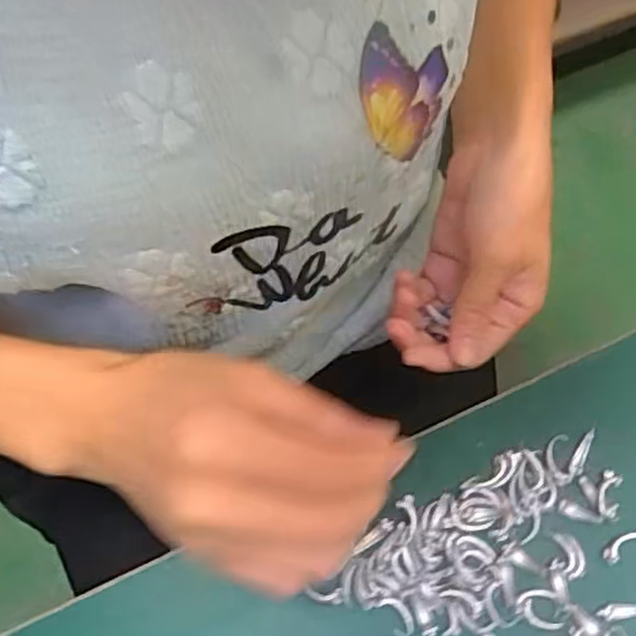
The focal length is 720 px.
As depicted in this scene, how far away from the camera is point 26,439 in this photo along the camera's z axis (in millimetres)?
287

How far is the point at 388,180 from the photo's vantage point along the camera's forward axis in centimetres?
28.0

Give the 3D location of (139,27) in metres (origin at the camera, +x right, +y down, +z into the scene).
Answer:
(-0.045, -0.076, 0.216)

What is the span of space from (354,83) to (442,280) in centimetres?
15.1

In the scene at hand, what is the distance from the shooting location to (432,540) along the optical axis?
11.50 inches

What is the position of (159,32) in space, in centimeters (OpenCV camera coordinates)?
(-4.0, -7.6, 21.8)

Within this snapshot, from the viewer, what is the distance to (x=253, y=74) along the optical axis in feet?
0.757

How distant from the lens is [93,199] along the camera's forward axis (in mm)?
230

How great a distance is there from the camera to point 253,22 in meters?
0.224

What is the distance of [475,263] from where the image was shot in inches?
13.08

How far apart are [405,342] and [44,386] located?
155mm

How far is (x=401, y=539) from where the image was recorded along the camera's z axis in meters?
0.294

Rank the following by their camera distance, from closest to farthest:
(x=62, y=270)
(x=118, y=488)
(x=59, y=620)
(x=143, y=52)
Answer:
(x=143, y=52) → (x=62, y=270) → (x=118, y=488) → (x=59, y=620)

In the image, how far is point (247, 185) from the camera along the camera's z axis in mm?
250

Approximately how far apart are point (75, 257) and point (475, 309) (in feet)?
0.577

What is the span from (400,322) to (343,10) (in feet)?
0.508

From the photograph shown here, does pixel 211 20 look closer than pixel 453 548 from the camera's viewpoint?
Yes

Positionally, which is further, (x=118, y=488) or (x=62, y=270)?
(x=118, y=488)

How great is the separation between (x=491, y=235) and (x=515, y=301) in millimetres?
35

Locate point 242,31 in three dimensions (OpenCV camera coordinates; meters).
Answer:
(-0.019, -0.080, 0.225)

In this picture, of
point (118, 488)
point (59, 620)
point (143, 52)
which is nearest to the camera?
point (143, 52)

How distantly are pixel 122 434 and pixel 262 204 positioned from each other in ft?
0.303

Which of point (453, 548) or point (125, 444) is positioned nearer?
point (125, 444)
